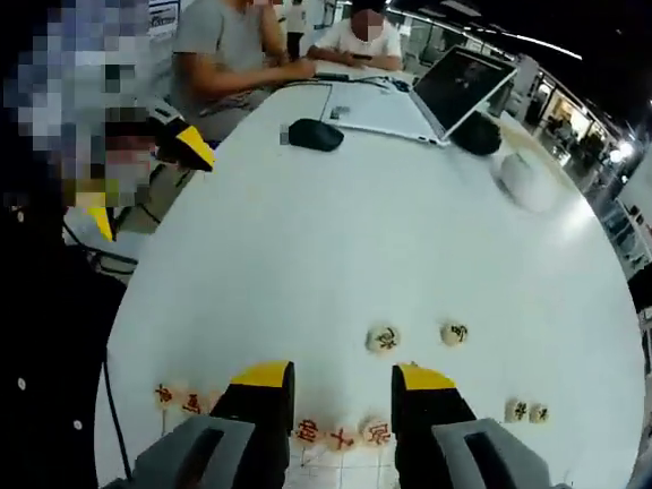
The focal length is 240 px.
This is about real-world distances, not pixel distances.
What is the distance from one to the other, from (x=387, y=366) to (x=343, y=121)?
419mm

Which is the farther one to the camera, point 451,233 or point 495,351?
point 451,233

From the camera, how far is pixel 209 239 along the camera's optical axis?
0.24 meters

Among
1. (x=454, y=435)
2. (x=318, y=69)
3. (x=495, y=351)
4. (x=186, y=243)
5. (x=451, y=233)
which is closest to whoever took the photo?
(x=454, y=435)

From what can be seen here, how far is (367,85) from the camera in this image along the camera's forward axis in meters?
0.63

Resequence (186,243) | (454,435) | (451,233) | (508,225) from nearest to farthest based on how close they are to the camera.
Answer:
(454,435) < (186,243) < (451,233) < (508,225)

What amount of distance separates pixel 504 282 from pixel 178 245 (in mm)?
395

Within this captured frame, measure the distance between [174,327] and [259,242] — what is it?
0.12m

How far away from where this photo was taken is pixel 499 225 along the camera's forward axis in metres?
0.30

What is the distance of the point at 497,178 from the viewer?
1.296 ft

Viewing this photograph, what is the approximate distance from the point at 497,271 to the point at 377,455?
254 mm

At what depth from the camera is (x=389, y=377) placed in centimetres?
17.2

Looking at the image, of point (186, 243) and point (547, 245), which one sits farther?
point (547, 245)

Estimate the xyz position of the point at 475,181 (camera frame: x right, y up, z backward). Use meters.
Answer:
(0.274, 0.119, -0.368)

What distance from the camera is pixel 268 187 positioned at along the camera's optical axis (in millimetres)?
300

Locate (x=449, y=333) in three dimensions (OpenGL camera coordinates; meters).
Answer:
(0.115, -0.083, -0.191)

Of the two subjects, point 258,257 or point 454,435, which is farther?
point 258,257

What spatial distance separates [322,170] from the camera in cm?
33.1

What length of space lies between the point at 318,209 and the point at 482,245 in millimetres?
222

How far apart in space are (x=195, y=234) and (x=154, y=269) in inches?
2.50

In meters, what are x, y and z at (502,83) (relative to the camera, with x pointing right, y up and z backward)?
(0.317, 0.307, -0.275)

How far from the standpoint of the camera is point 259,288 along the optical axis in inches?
8.45

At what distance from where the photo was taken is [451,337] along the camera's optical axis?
0.19 metres
